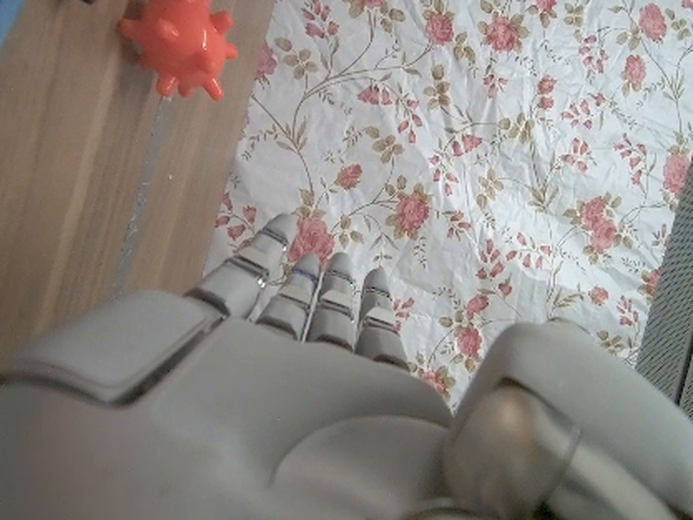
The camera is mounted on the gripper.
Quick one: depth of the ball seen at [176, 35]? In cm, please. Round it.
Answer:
22 cm
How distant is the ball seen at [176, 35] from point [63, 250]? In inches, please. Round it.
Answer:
5 in
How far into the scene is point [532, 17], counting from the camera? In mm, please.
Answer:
626 mm
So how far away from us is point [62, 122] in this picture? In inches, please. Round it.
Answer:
8 in
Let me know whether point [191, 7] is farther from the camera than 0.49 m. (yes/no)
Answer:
No
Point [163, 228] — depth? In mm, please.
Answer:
370 mm
